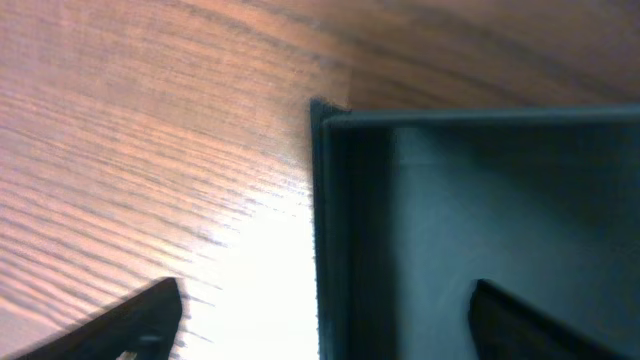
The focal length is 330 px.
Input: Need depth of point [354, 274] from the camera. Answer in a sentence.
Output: The photo places point [354, 274] at a depth of 6.1 in.
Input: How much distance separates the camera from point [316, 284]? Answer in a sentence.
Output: Point [316, 284] appears at a camera distance of 6.5 in.
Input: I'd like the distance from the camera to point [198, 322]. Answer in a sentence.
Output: The photo places point [198, 322] at a depth of 7.1 in.
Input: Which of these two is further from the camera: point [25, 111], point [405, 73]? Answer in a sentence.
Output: For point [25, 111] versus point [405, 73], the deeper object is point [25, 111].
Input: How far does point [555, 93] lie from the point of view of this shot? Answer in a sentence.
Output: The camera is separated from point [555, 93] by 5.3 in.
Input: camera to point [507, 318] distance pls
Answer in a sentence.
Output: From the viewpoint of this photo, point [507, 318] is 2.9 in away.
